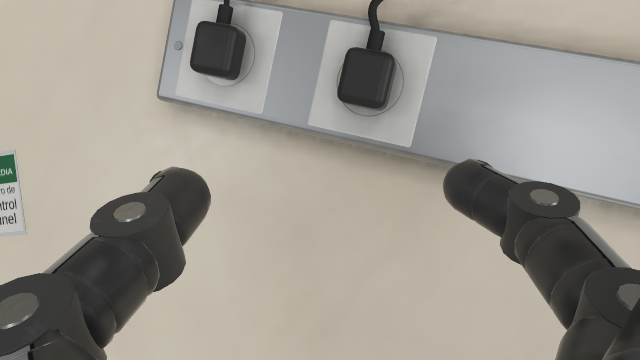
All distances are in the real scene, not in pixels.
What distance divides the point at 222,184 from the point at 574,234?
12.90 inches

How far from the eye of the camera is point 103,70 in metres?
0.418

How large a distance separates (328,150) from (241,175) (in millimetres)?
80

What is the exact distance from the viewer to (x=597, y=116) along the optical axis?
29.8 centimetres

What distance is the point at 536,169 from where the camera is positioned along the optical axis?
309 millimetres

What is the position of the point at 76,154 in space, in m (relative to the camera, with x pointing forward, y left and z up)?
(0.431, 0.234, 0.024)

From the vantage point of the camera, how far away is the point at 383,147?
336mm

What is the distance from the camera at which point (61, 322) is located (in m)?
0.084

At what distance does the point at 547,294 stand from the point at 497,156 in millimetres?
236

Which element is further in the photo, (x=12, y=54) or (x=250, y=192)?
(x=12, y=54)

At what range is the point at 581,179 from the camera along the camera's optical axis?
0.302 metres

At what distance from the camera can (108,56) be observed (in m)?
0.416

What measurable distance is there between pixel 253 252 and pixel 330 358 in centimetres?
11.0

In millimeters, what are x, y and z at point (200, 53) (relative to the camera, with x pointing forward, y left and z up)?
(340, 91, 96)

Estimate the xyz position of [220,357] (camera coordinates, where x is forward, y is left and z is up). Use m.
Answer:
(0.402, 0.089, -0.159)

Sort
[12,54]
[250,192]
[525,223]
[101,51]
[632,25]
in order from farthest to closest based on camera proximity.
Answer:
[12,54] → [101,51] → [250,192] → [632,25] → [525,223]

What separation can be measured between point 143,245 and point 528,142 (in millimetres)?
278

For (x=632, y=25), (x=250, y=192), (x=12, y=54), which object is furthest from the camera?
(x=12, y=54)

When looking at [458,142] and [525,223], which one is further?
[458,142]

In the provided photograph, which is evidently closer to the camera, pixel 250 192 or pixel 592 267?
pixel 592 267

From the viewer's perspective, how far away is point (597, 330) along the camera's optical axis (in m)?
0.076

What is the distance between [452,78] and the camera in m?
0.320

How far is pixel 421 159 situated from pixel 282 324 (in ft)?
0.603
